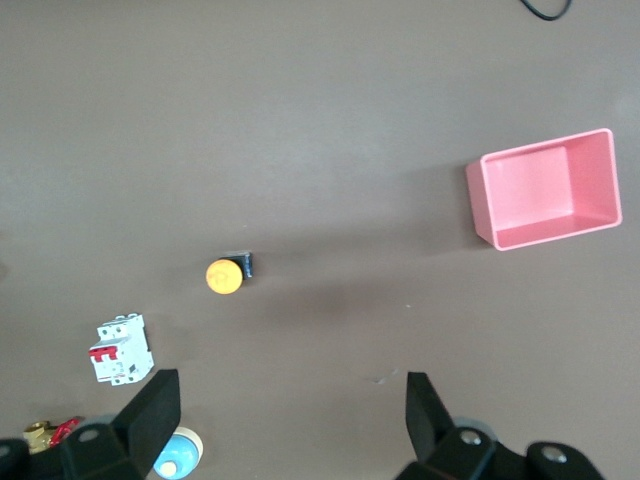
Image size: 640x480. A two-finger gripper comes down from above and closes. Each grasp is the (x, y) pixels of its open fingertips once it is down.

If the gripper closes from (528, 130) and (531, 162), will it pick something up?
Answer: Yes

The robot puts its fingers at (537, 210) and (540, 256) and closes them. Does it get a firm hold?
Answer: Yes

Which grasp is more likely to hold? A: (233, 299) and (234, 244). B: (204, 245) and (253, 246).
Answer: A

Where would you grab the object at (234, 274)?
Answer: [[212, 253], [246, 290]]

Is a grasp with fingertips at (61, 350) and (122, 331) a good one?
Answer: No

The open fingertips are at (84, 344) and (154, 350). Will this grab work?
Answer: Yes

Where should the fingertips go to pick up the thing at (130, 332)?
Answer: [[89, 345], [150, 352]]

